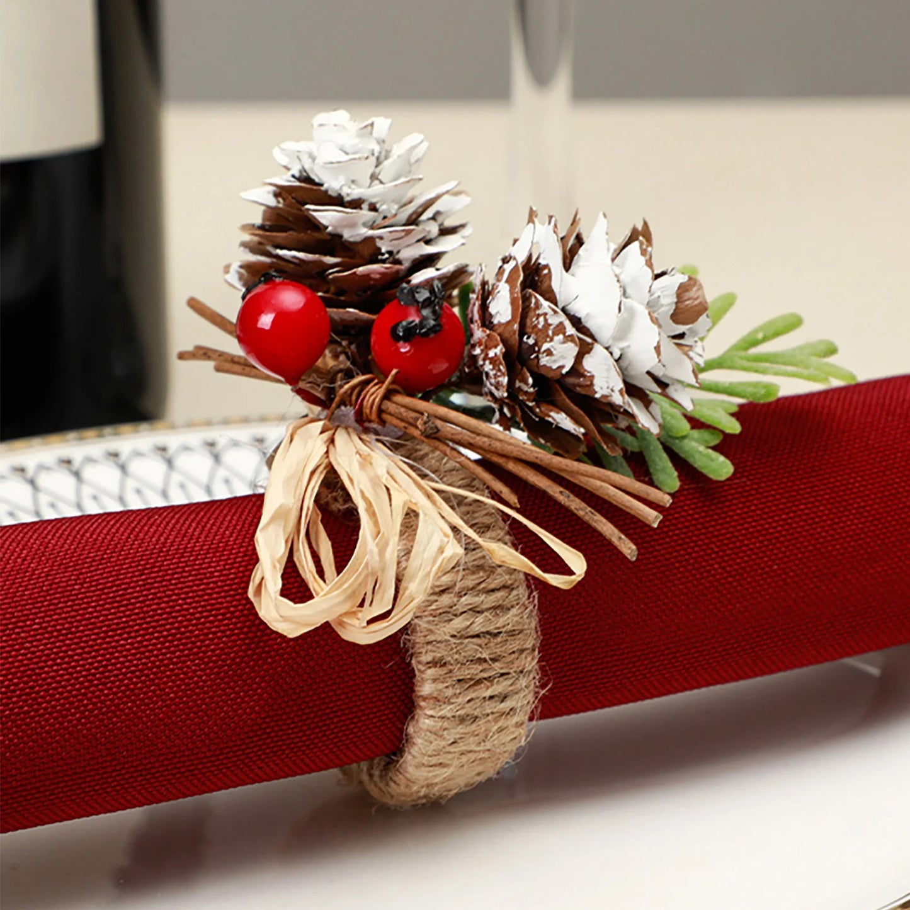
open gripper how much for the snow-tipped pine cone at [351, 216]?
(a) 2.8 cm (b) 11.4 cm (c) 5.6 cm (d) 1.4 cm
(a) 2.8 cm

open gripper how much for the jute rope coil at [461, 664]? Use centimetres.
1.5 cm

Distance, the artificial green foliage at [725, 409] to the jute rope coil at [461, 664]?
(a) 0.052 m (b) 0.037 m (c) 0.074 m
(a) 0.052 m

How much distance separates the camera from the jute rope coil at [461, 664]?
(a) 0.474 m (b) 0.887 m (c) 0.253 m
(c) 0.253 m

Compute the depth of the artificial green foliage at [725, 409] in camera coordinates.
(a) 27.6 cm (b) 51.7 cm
(a) 27.6 cm

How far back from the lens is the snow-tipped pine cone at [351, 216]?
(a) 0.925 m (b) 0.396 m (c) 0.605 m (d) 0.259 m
(d) 0.259 m

